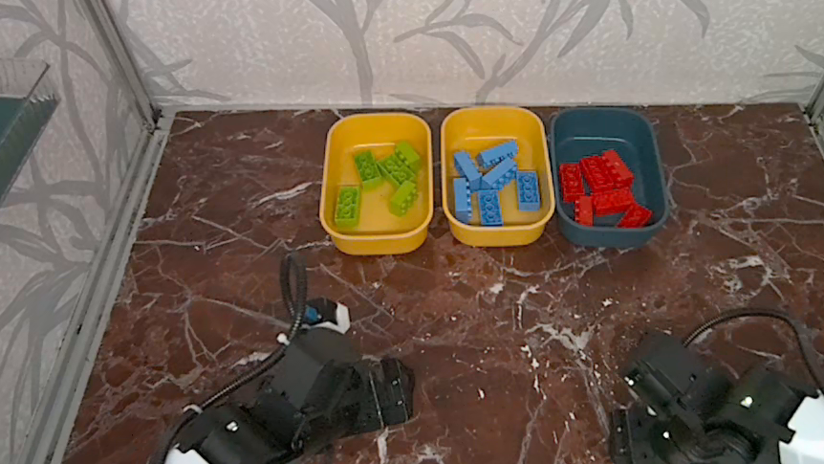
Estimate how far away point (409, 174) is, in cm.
111.4
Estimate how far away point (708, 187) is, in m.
1.131
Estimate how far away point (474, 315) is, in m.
0.982
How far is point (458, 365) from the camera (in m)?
0.936
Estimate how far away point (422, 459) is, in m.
0.856
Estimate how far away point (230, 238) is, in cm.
106.6
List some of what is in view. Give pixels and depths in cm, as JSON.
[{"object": "teal plastic bin", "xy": [642, 153], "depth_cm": 113.7}]
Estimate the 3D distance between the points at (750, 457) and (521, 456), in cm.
34.9
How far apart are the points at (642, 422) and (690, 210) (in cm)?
44.5
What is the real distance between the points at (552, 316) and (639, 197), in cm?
24.8
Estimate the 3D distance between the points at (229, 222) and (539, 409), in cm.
54.1
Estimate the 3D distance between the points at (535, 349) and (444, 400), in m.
0.140
